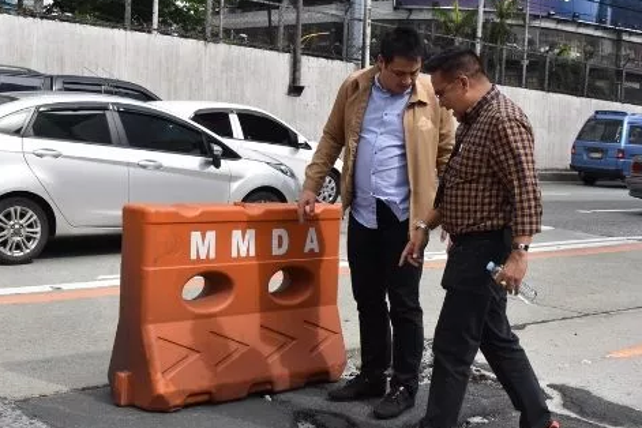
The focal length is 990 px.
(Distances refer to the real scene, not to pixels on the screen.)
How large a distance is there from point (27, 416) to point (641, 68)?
34.7 meters

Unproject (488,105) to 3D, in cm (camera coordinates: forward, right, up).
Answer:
(410, 70, 45)

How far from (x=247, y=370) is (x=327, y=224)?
34.7 inches

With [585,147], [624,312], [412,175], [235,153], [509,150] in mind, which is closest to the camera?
[509,150]

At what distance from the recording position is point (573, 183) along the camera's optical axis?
91.1ft

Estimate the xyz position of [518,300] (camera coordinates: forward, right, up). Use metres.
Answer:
(8.52, 1.71, -0.75)

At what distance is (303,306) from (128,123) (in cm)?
494

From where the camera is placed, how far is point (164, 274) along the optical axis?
15.6 feet

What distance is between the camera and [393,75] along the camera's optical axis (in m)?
4.73

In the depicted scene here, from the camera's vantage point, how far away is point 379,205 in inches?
189

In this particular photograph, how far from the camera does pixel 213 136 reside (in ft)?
33.6

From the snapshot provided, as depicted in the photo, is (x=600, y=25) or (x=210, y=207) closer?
(x=210, y=207)

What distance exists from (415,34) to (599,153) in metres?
22.3

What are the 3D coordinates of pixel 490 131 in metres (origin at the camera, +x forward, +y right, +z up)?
(4.02, 0.69, 0.34)

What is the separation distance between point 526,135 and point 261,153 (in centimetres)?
867

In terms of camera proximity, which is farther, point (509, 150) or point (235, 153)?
point (235, 153)

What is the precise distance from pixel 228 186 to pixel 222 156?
322 mm

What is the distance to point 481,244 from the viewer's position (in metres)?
4.09

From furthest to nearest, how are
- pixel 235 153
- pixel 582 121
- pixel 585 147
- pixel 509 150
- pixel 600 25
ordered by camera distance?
pixel 600 25 > pixel 582 121 > pixel 585 147 > pixel 235 153 > pixel 509 150

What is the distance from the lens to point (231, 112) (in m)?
13.1

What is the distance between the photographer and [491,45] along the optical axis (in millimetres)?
30954

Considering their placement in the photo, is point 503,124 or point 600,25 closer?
point 503,124

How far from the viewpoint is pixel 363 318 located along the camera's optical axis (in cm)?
507
